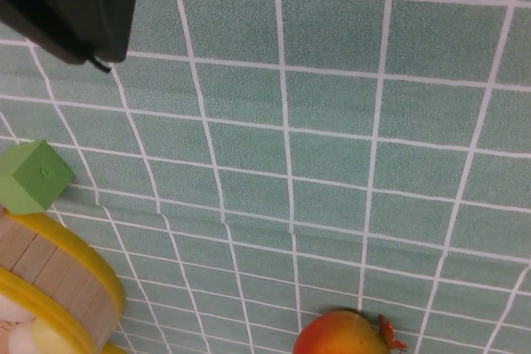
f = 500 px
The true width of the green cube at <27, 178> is 5 cm.
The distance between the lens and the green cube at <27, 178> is 30 cm.
